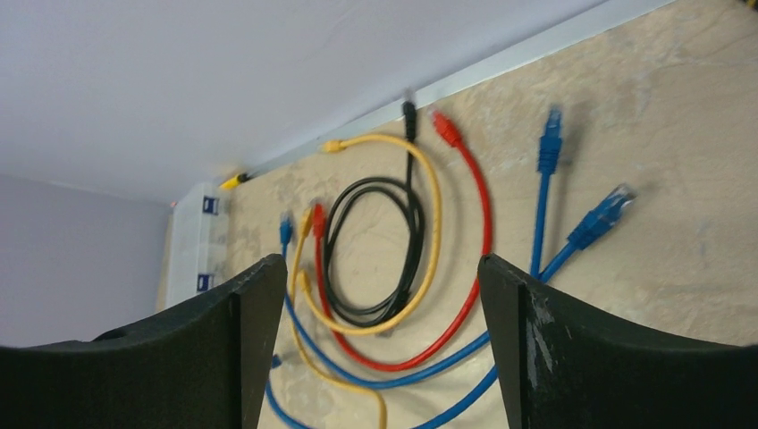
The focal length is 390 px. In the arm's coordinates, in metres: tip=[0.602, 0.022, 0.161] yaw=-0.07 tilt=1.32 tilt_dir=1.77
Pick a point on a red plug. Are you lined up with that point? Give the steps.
Red plug: pixel (446, 129)
Going straight down, the gripper lands at: (542, 321)
Offset right in the picture ≈ -0.043 m
Offset up in the picture ≈ 0.149 m
Picture right, in the arm's axes = (cos(yaw), sin(yaw)) = (cos(-0.07), sin(-0.07)) = (0.998, -0.070)
Picture up, in the arm's axes = (-sin(yaw), cos(yaw)) = (0.070, 0.998)
Move = offset right × picture right + offset up × picture up = -0.043 × (0.998, -0.070) + 0.149 × (0.070, 0.998) = (-0.032, 0.152) m
New position = tip + move = (0.602, 0.022) + (-0.032, 0.152) = (0.570, 0.174) m
Distance to move = √((-0.032)² + 0.152²) = 0.155 m
Lined up (within 0.02 m)? 0.155 ≥ 0.02, so no
